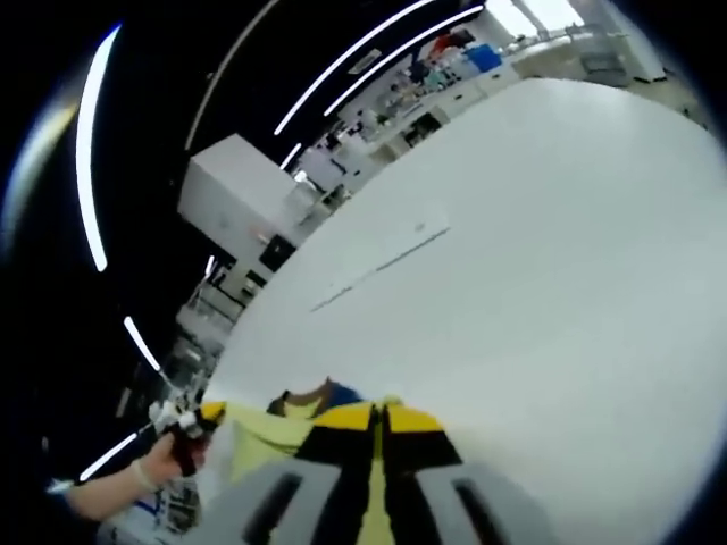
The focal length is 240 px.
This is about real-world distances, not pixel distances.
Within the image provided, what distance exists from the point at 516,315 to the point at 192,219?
3819 millimetres

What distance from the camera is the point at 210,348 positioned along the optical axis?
15.239 feet

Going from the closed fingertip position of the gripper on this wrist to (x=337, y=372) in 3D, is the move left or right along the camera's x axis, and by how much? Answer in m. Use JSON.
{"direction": "left", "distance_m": 0.055}

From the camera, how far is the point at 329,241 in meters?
0.717

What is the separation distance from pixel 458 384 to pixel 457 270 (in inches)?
4.44

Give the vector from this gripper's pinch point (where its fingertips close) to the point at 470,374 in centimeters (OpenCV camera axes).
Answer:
(5.4, 0.1, 2.0)

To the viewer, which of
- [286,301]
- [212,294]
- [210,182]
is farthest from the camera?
[212,294]

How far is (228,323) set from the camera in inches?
203.59

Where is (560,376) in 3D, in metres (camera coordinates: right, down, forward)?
(0.105, 0.048, 0.098)

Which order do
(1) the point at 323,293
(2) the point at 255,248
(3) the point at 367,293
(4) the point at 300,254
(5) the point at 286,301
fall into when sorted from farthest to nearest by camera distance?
(2) the point at 255,248 → (4) the point at 300,254 → (5) the point at 286,301 → (1) the point at 323,293 → (3) the point at 367,293

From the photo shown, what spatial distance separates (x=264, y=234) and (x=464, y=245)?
2907 mm

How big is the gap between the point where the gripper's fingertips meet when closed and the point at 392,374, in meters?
0.077

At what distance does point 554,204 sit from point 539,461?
0.675 ft

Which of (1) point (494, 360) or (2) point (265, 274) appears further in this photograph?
(2) point (265, 274)

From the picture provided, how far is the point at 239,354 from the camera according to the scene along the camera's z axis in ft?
2.735

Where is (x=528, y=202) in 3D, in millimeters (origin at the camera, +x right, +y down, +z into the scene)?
(154, -90, 191)

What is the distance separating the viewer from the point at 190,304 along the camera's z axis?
4606mm

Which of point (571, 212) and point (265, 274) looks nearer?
point (571, 212)

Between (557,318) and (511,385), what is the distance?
5.2cm

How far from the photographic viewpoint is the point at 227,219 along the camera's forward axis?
254.9cm

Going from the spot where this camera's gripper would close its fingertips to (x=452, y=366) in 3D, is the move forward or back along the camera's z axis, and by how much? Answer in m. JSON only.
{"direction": "forward", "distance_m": 0.035}

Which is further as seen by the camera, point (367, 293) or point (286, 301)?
point (286, 301)

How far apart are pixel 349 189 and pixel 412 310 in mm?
2262

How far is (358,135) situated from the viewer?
208.0 cm

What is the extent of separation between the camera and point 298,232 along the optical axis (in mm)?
2769

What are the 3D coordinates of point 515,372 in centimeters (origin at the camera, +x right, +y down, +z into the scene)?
(8.6, 5.0, 12.3)

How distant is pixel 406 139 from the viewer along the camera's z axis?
13.114ft
